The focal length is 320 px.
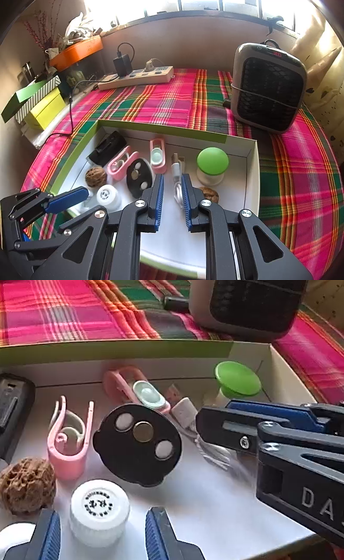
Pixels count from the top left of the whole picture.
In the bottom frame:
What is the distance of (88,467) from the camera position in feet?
0.554

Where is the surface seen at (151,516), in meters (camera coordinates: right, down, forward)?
(-0.007, 0.034, 0.111)

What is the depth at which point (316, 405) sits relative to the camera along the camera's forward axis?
155 mm

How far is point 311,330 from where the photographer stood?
40.6cm

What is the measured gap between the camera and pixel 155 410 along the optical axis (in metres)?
0.176

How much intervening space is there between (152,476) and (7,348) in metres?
0.112

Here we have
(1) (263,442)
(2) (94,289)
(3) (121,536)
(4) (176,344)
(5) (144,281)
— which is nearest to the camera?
(1) (263,442)

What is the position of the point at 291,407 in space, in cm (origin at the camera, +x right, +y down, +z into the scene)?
(5.9, -0.6, 15.3)

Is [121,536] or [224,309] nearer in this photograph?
[121,536]

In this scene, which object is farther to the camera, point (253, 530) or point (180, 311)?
point (180, 311)

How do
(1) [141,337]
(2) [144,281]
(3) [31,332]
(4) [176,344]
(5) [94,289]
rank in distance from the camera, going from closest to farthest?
(4) [176,344] < (3) [31,332] < (1) [141,337] < (5) [94,289] < (2) [144,281]

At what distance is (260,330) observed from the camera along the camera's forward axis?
0.308m

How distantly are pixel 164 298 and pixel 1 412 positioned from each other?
0.763 ft

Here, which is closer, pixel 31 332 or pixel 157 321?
pixel 31 332

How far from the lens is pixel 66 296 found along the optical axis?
0.994ft

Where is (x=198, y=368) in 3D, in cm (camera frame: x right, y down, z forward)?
(2.0, -3.8, 23.8)

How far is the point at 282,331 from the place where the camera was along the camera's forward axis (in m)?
0.312

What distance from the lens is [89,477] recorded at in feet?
0.541

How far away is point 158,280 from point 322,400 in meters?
0.242

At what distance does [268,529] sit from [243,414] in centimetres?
7.3

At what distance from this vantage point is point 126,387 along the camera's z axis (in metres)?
0.191

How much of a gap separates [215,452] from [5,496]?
12.6cm

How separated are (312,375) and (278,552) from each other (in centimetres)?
22.8
